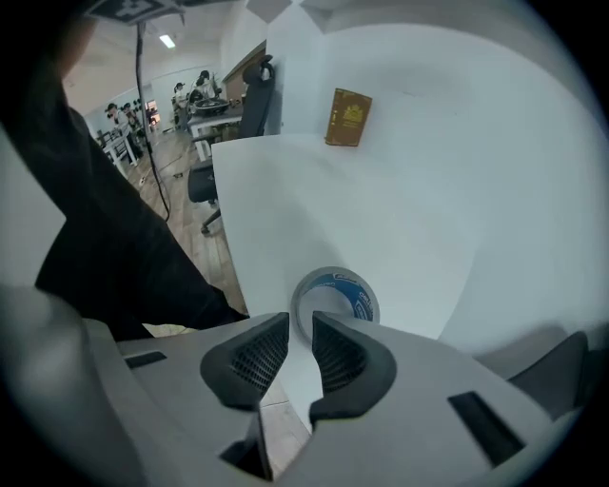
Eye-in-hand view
1. Say how much deeper the point at <268, 121> sits than the point at <427, 284>. (Unit: inches)
About 22.9 inches
2. Depth to the roll at <335, 297>, please. (Unit: inches)
About 7.1 inches
3. Is the distance from the camera to the point at <401, 175> greater than the distance to the point at <271, 278>? (yes/no)
Yes
4. Taking depth into account, what's the distance between the roll at <335, 297> and the point at <298, 252> (inches)?
About 3.3 inches
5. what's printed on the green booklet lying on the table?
It's brown, with a gold emblem.
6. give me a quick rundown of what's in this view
A gripper with two dark ribbed fingers is over a white work surface, with a round roll-like item near the fingertips and a small flat item further back. Someone in dark clothing is on the left. Behind them is a room with a wood-look floor, office chairs, desks and several people.
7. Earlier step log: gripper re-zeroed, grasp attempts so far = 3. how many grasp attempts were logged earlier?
The log says 3 grasp attempts.
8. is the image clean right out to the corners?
No, the corners go black and the wide-angle lens bends the edges.
